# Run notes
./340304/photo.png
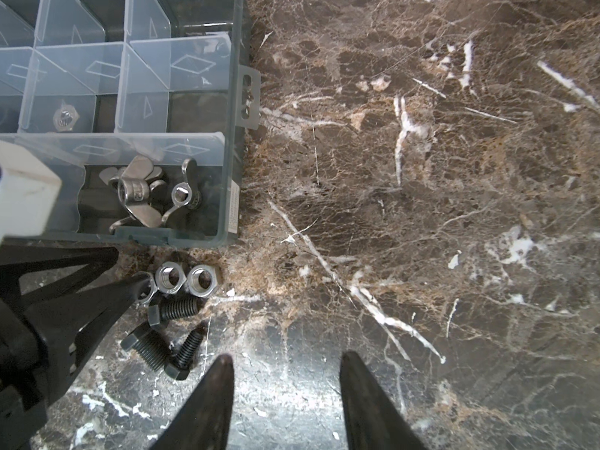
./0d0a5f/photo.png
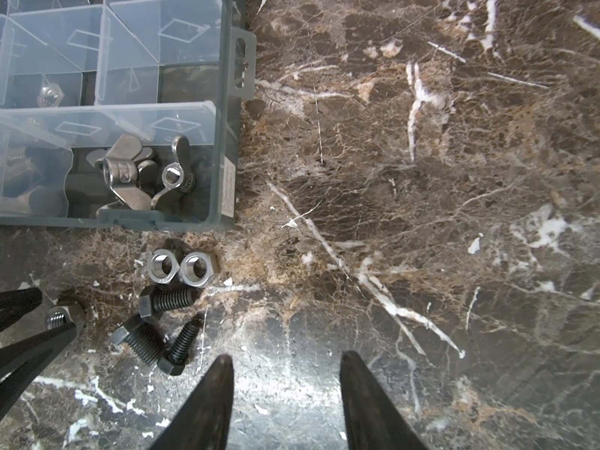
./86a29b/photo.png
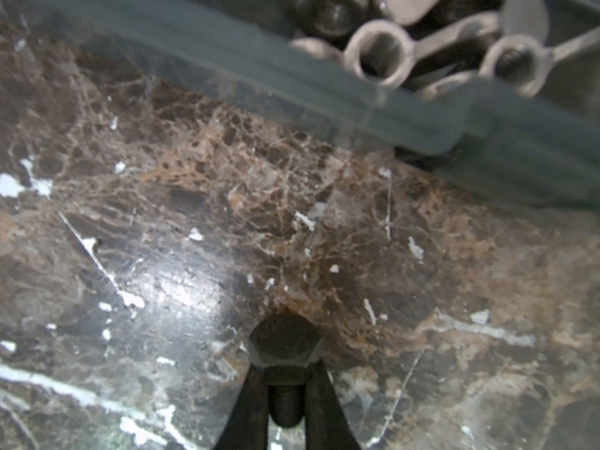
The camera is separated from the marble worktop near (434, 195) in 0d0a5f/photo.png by 0.18 meters.
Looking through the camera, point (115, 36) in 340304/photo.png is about 0.23 meters away.
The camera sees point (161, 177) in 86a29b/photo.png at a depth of 0.09 meters.
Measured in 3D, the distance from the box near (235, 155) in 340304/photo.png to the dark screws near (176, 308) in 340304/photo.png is 0.12 meters.
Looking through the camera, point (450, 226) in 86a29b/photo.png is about 0.09 meters away.
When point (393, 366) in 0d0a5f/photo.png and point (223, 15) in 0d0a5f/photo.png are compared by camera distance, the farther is point (393, 366) in 0d0a5f/photo.png.
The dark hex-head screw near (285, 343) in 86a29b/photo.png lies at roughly 0.08 meters from the camera.
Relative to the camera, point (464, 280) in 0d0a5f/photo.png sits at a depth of 0.18 meters.
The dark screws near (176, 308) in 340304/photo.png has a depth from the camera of 0.19 meters.
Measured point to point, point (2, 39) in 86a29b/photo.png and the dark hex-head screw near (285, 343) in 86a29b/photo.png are 0.13 meters apart.
